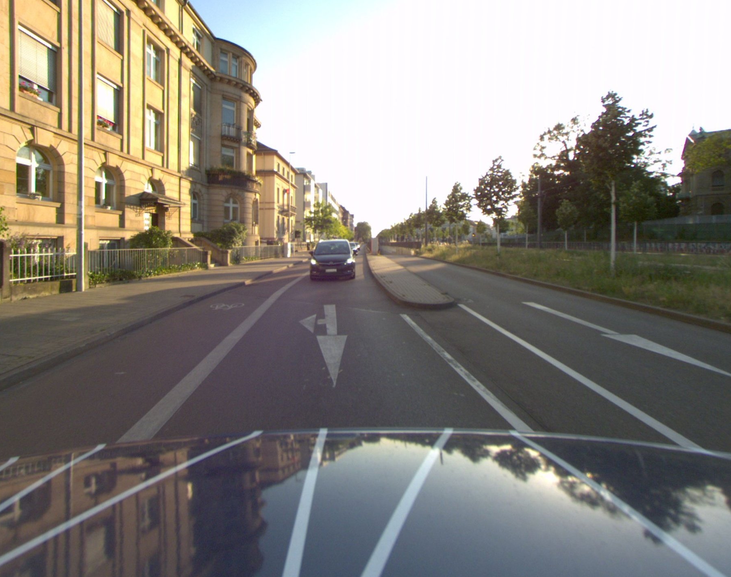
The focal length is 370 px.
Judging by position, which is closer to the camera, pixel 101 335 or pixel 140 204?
pixel 101 335

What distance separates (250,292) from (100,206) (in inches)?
435

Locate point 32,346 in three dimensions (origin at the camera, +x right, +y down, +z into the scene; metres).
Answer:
(-5.08, 0.89, 5.23)

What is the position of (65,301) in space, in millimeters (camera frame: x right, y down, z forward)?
(-7486, 328, 8516)

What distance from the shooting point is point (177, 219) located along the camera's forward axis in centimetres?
2087

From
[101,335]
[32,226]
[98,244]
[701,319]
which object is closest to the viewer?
[101,335]

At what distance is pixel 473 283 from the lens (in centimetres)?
1403

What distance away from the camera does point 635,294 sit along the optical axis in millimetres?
9392

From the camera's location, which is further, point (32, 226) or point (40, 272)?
point (32, 226)

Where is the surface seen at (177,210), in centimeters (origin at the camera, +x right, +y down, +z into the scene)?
(-1103, -452, 2012)

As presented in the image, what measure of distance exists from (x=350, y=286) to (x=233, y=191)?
16946mm

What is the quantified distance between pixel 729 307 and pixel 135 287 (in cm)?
1475

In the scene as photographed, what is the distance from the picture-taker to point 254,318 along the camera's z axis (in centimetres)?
795

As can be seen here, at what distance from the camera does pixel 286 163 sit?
48387mm

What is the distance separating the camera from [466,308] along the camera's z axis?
29.5 feet

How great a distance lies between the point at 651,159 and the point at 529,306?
61.3m

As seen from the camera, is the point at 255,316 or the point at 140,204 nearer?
the point at 255,316

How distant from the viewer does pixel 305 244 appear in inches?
2159

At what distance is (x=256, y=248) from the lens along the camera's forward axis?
990 inches

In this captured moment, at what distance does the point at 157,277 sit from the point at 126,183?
6449 millimetres

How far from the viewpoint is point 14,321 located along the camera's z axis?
638cm

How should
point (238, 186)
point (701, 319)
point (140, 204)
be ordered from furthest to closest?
point (238, 186)
point (140, 204)
point (701, 319)

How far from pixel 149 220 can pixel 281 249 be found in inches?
568
